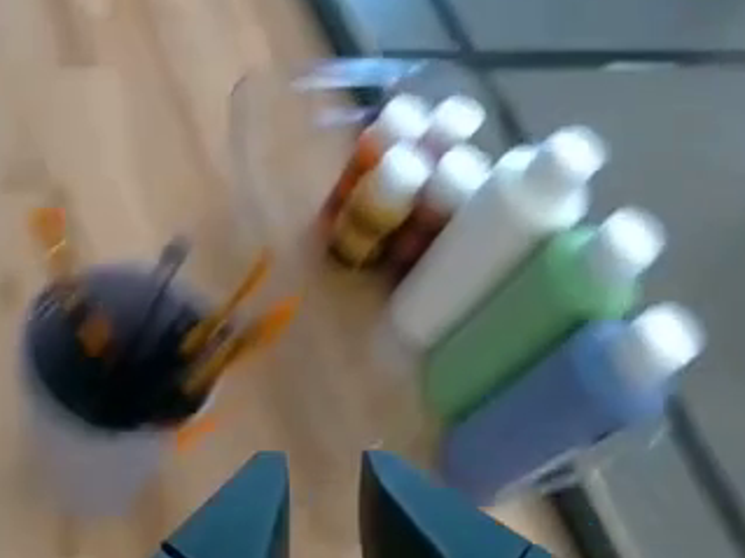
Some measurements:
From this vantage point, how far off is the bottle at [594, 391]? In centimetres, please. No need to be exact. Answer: ~33 cm
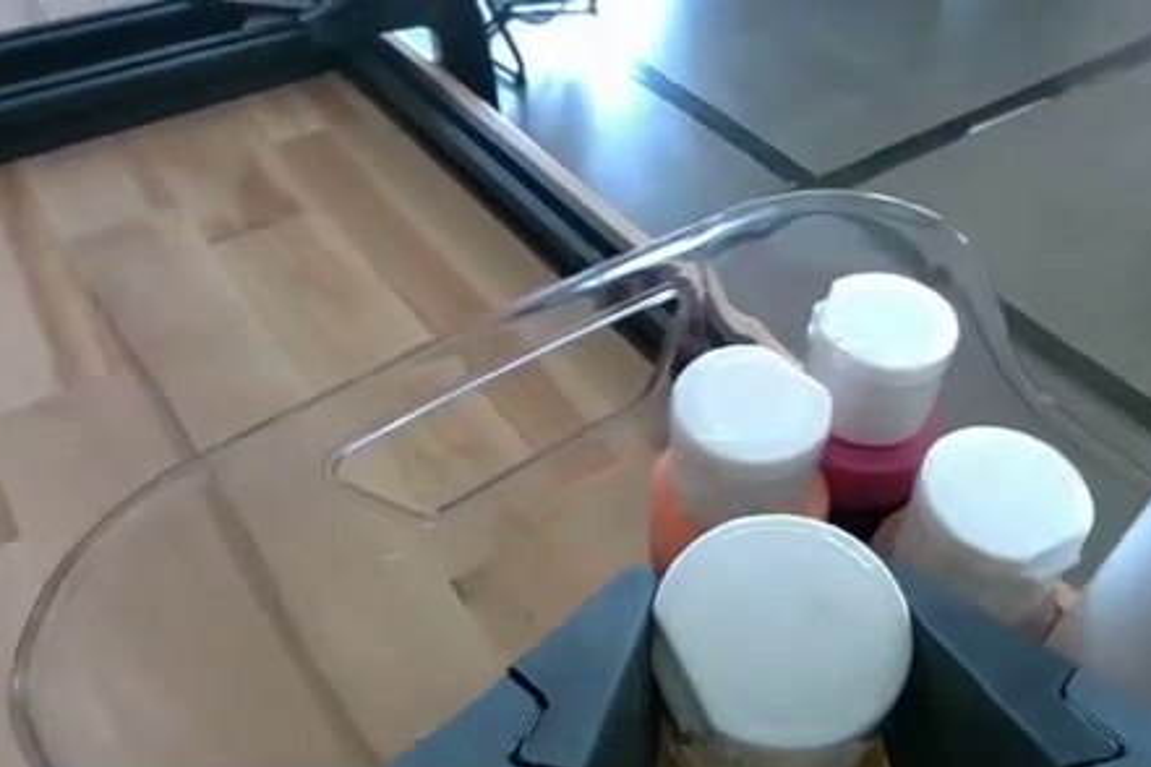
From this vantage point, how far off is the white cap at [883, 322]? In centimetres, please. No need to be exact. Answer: ~15 cm
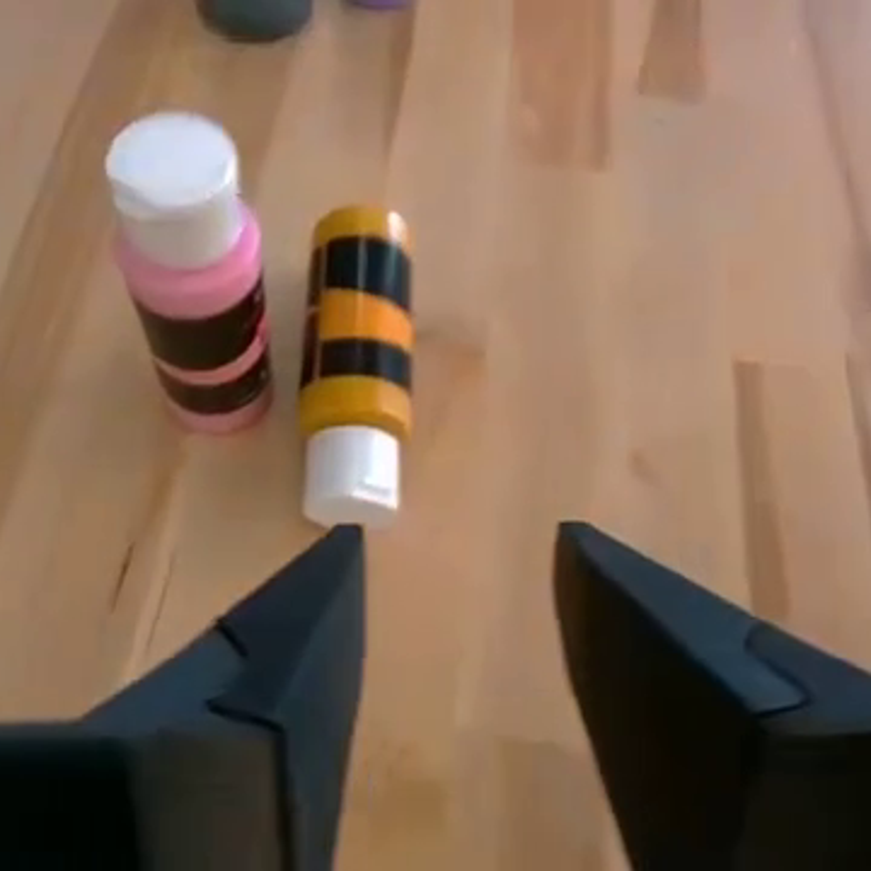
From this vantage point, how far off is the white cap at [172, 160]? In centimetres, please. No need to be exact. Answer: ~16 cm
